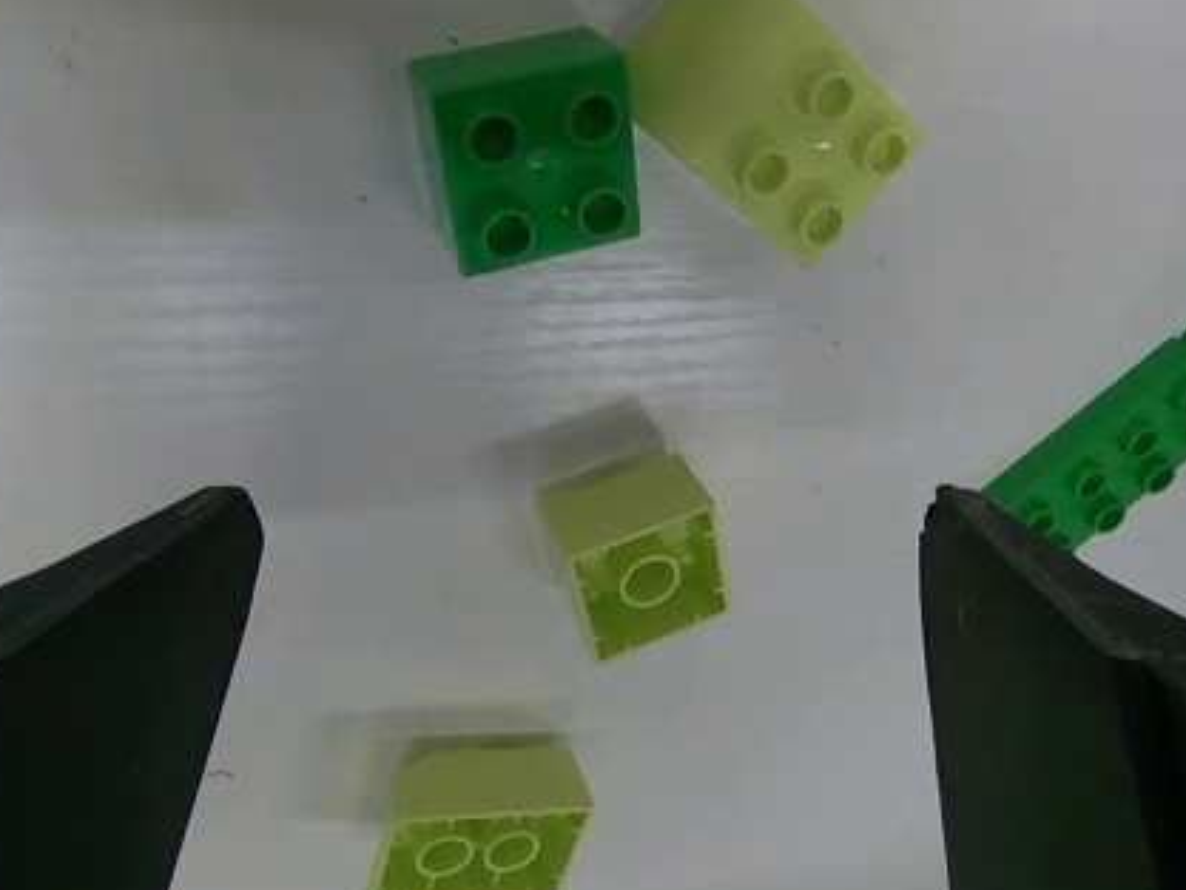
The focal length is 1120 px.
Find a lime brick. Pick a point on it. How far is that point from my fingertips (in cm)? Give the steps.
Where the fingertips would meet: at (548, 522), depth: about 14.9 cm
Lime brick: at (749, 89), depth: about 18.3 cm
Forward = object depth - fingertip depth = 18.3 - 14.9 = 3.4 cm
Right of the fingertips: about 3.1 cm
Down from the fingertips: about -6.7 cm
Distance = sqrt(forward^2 + right^2 + down^2) = sqrt(3.4^2 + 3.1^2 + (-6.7)^2) = 8.1 cm
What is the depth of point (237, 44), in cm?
17.0
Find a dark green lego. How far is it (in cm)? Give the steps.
Location: (521, 118)
Opposite edges: (512, 41), (552, 256)
Apparent size = sqrt((552 - 512)^2 + (256 - 41)^2) = 219 px
Physical size: about 3.5 cm
Depth = focal length * physical size / apparent size = 1120 * 3.5 / 219 = 17.9 cm
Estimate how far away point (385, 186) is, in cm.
18.9
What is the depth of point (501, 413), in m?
0.220
